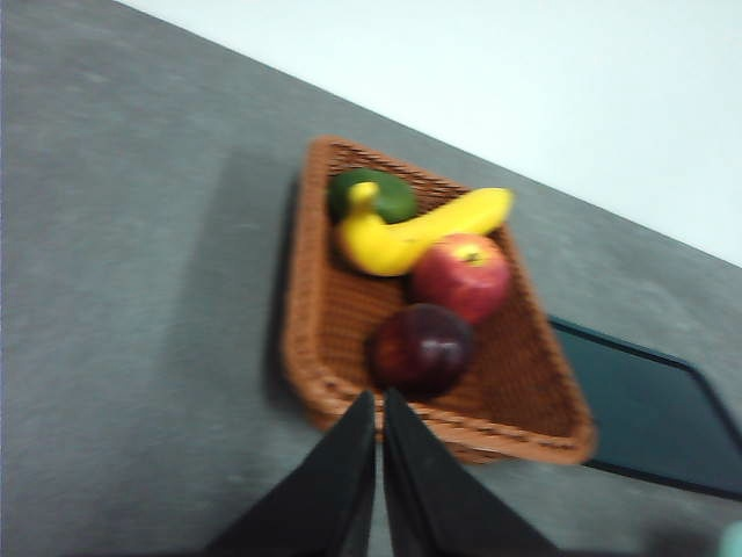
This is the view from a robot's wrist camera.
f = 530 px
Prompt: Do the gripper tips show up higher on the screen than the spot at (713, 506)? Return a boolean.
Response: true

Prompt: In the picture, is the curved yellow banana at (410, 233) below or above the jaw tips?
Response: above

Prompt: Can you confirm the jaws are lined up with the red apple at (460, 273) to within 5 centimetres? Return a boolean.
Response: false

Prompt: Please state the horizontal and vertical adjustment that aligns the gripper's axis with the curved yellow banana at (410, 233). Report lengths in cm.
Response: 2.4 centimetres to the right, 4.1 centimetres down

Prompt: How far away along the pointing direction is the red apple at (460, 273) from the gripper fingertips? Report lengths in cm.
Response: approx. 24.5 centimetres

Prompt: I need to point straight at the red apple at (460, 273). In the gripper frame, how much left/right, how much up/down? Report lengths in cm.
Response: 5.6 centimetres to the right, 5.5 centimetres down

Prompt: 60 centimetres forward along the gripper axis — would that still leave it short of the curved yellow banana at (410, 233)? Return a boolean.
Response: false

